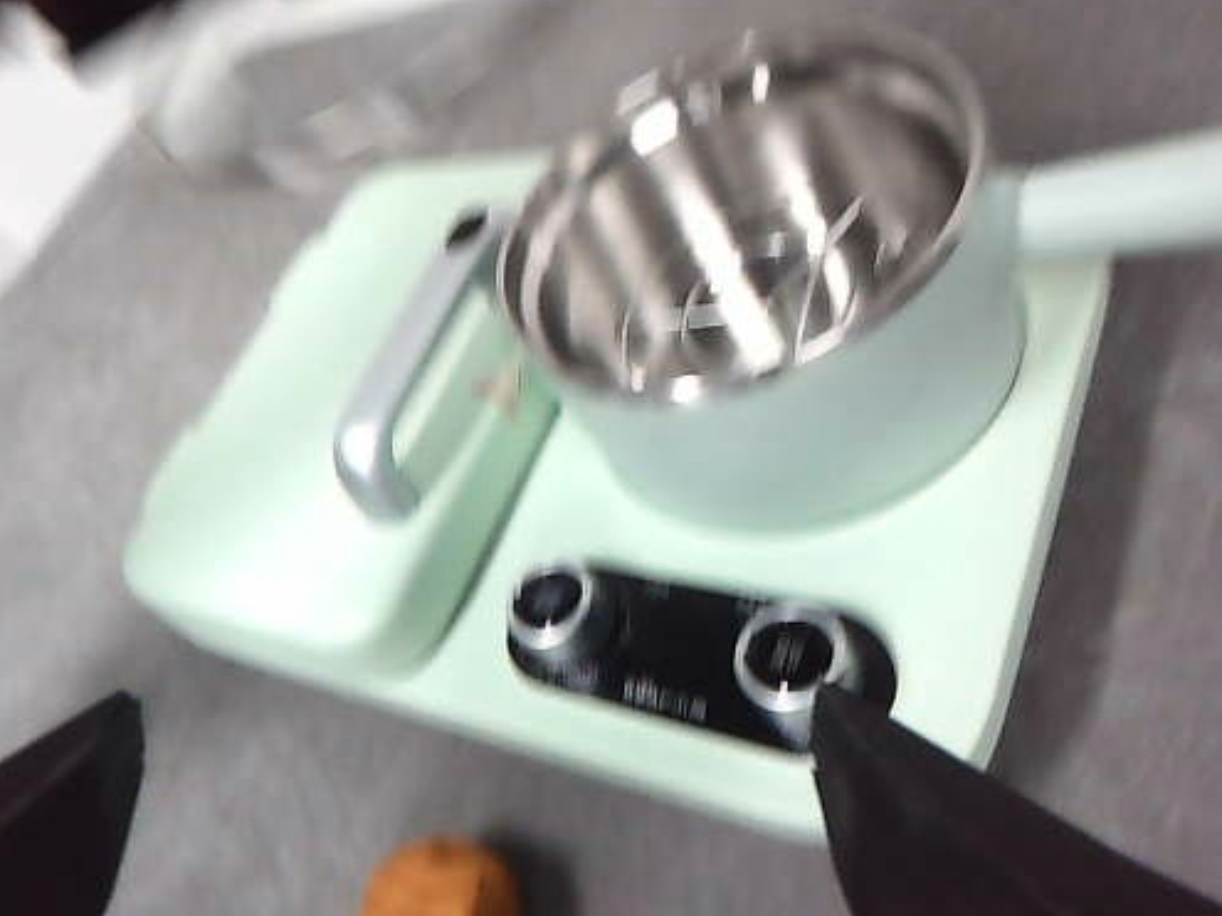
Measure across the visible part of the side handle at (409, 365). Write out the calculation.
Real size ≈ 12.1 cm
Edge pixels: (363, 510), (457, 221)
Size in the image = √((457 − 363)² + (510 − 221)²) = 304 px
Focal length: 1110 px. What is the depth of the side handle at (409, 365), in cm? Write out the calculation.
Depth = focal length × real size / size in the image = 1110 × 12.1 / 304 = 44.2 cm
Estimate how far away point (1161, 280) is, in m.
0.419
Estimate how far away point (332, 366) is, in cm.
49.1
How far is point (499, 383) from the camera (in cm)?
43.5
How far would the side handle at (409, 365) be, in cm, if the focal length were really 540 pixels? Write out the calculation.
Depth = focal length × real size / size in the image = 540 × 12.1 / 304 = 21.5 cm
